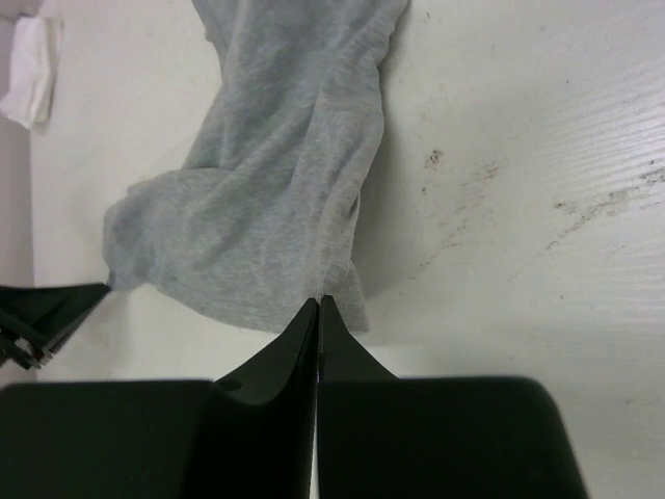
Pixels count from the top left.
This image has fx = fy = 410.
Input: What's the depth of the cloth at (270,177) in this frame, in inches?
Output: 10.8
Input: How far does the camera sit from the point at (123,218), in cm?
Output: 38.8
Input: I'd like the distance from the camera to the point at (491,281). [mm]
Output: 202
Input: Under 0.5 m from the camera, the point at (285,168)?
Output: yes
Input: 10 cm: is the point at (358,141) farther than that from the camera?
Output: yes
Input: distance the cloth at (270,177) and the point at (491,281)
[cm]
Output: 15.6
